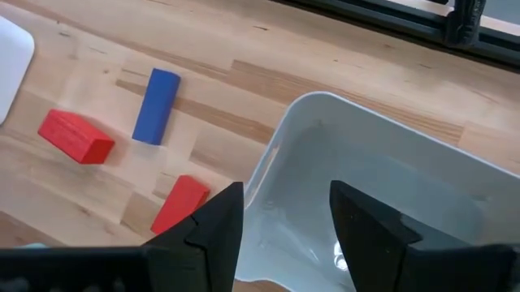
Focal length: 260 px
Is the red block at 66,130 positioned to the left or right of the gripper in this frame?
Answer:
My answer: left.
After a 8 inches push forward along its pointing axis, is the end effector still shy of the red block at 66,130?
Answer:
No.
